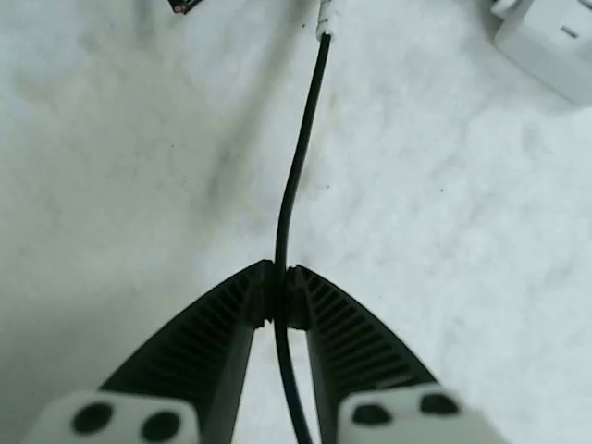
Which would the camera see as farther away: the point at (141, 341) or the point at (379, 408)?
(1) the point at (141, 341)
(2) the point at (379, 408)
(1)
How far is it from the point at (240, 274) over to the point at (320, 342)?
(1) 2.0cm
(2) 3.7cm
(2)
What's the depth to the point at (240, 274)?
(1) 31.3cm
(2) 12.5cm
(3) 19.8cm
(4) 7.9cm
(2)
